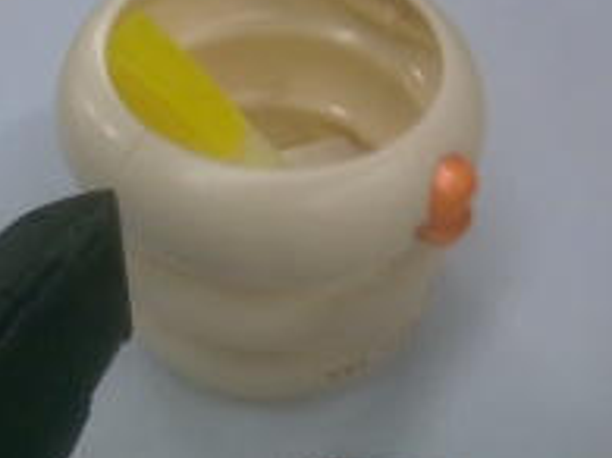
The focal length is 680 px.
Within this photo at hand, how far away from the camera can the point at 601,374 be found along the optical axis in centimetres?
22.1

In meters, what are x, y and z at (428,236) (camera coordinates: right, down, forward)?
(0.027, 0.002, 0.150)

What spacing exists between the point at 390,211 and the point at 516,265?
11.8 centimetres

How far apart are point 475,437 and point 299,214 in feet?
0.362

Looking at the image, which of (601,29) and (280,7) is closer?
(280,7)

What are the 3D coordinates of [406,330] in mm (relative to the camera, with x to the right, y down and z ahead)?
(34, 33, 226)

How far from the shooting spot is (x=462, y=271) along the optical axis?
24.1cm

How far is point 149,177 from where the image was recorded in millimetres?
140

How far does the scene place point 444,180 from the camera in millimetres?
143

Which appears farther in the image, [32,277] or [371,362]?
[371,362]

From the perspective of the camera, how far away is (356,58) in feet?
0.661

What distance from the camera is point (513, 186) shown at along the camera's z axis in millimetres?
263

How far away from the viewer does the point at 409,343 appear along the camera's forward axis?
22.4cm

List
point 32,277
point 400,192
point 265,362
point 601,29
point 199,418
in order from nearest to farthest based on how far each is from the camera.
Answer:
1. point 32,277
2. point 400,192
3. point 265,362
4. point 199,418
5. point 601,29

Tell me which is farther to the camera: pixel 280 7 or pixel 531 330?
pixel 531 330

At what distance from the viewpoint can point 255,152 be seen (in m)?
0.178

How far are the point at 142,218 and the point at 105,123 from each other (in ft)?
0.070

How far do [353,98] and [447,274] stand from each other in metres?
0.072

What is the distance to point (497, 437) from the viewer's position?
0.209m

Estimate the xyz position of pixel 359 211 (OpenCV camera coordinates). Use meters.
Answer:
(0.011, -0.004, 0.140)

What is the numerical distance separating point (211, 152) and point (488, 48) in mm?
187

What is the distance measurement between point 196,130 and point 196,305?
4.2 cm

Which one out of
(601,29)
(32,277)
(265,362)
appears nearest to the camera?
(32,277)
